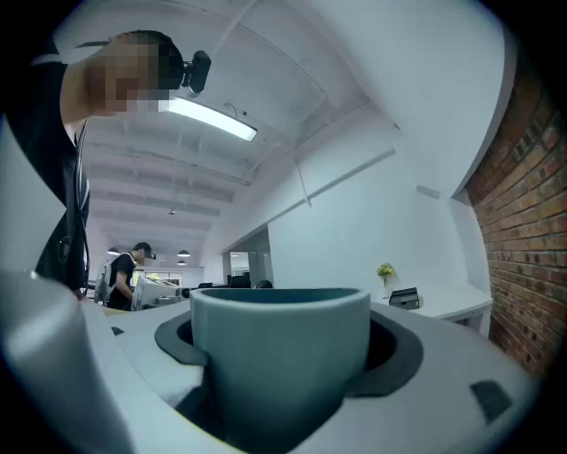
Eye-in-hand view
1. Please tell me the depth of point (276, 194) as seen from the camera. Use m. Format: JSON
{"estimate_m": 2.359}
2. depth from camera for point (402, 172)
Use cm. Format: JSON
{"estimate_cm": 101.6}
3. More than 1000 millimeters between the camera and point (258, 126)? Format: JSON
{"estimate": true}
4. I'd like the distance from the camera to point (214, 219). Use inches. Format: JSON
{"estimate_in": 206.9}
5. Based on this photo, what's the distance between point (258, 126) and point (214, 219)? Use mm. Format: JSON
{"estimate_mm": 4401}
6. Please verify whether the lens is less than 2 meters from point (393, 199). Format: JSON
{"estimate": true}
